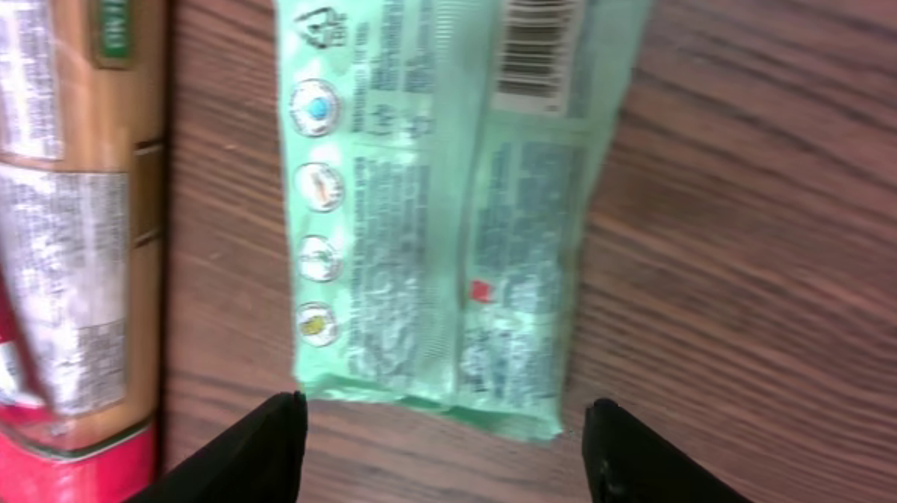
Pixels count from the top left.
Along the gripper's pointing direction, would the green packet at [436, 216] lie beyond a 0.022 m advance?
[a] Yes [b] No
a
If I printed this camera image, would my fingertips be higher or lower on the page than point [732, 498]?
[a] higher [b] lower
a
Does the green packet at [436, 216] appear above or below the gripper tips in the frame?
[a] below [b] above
b
